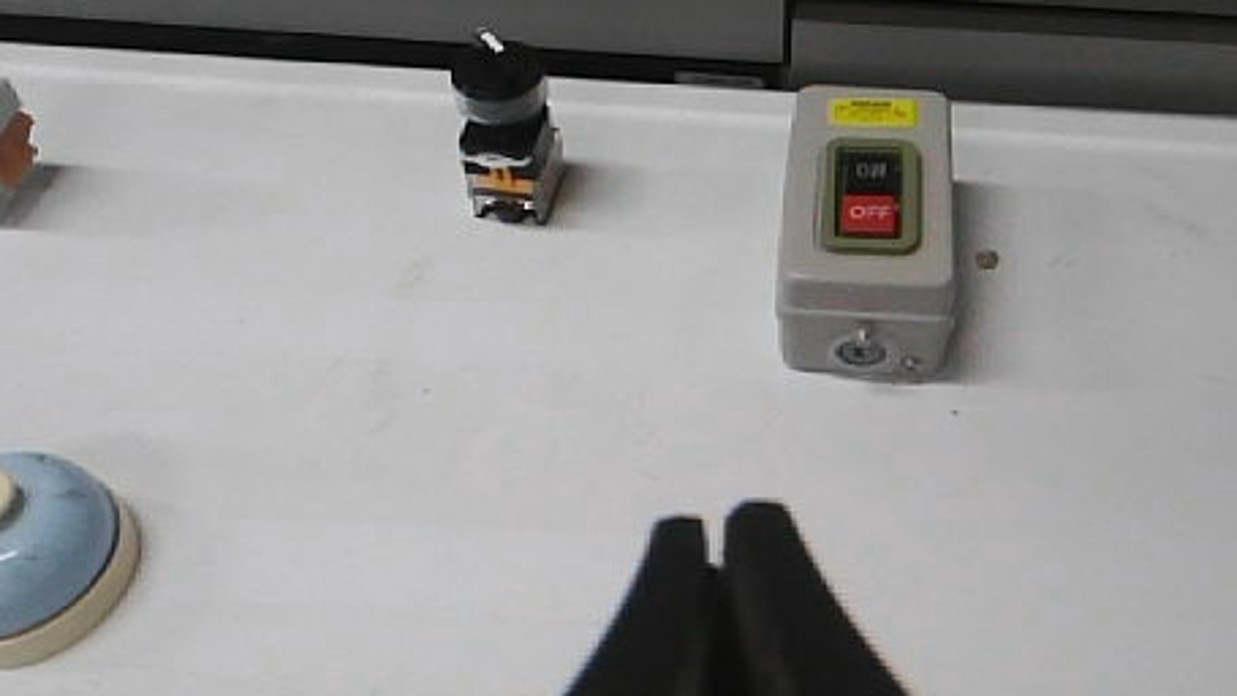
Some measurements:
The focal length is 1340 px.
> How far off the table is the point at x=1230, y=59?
2.6 centimetres
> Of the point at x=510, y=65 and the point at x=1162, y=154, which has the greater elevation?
the point at x=510, y=65
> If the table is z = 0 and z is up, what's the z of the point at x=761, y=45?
1.5 centimetres
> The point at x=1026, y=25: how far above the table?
3.5 centimetres
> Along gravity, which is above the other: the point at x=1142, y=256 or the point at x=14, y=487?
the point at x=14, y=487
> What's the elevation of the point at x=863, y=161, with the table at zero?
5.3 centimetres
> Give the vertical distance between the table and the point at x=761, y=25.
2.6 centimetres
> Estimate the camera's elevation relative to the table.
36.4 centimetres
